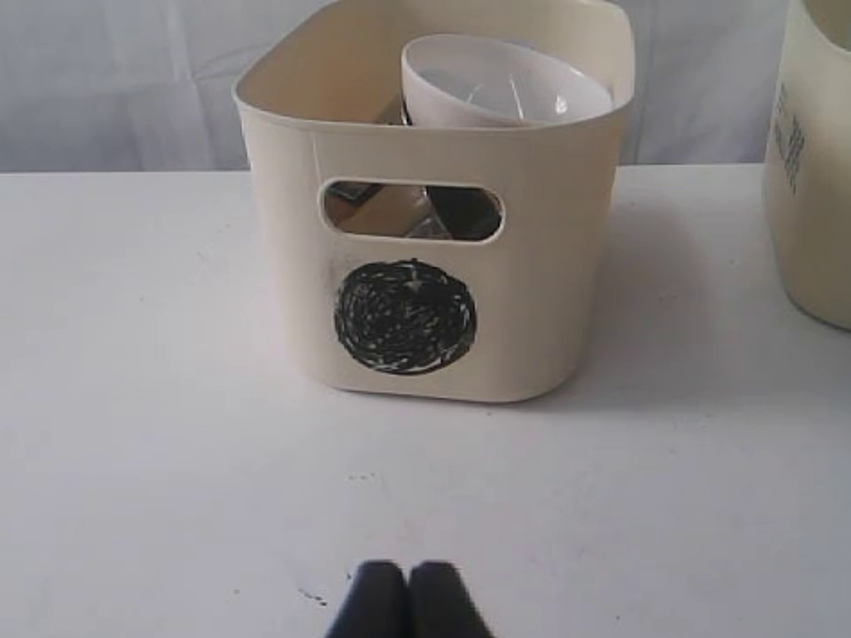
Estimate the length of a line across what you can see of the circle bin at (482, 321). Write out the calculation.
Real span ~ 15.5 cm
Edges: (258, 200), (610, 200)
Apparent span = 610 - 258 = 352 px
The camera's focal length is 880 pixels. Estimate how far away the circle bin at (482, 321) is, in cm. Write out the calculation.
Depth = focal length * real span / apparent span = 880 * 15.5 / 352 = 38.8 cm
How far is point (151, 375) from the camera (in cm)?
46.9
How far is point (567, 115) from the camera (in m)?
0.466
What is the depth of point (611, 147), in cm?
37.0
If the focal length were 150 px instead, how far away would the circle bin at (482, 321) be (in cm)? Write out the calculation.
Depth = focal length * real span / apparent span = 150 * 15.5 / 352 = 6.6 cm
